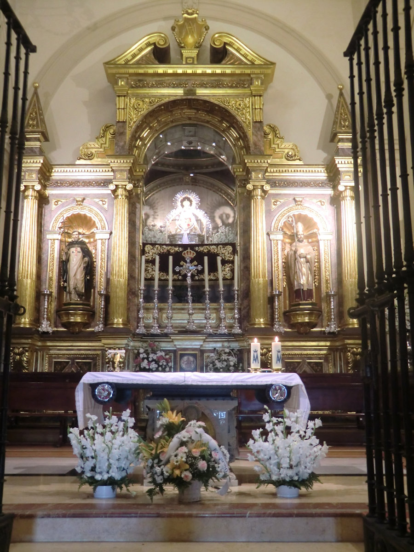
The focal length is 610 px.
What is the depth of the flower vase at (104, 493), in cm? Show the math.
Endpoints: (93, 492), (116, 492)
True span ≈ 19.6 cm
Apparent span = 116 - 93 = 23 px
Distance = focal length × true span / apparent span = 610 × 19.6 / 23 = 519.8 cm
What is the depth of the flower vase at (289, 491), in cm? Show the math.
Endpoints: (276, 491), (299, 492)
True span ≈ 19.5 cm
Apparent span = √((299 - 276)² + (492 - 491)²) = 23 px
Distance = focal length × true span / apparent span = 610 × 19.5 / 23 = 517.2 cm
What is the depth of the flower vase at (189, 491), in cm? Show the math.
Endpoints: (178, 492), (201, 492)
True span ≈ 18.5 cm
Apparent span = 201 - 178 = 23 px
Distance = focal length × true span / apparent span = 610 × 18.5 / 23 = 490.7 cm
